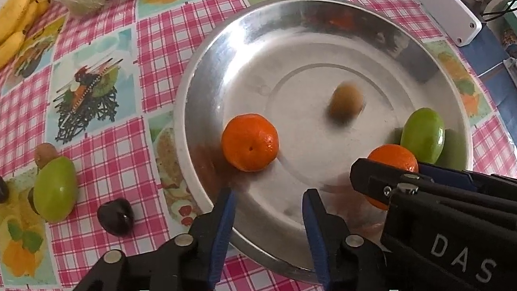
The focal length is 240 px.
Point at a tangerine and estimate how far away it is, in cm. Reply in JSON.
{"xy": [249, 142], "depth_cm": 14.9}
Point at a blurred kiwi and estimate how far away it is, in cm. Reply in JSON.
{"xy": [345, 102], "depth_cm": 19.3}
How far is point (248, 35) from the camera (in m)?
0.200
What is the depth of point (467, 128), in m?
0.157
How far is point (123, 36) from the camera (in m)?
0.222
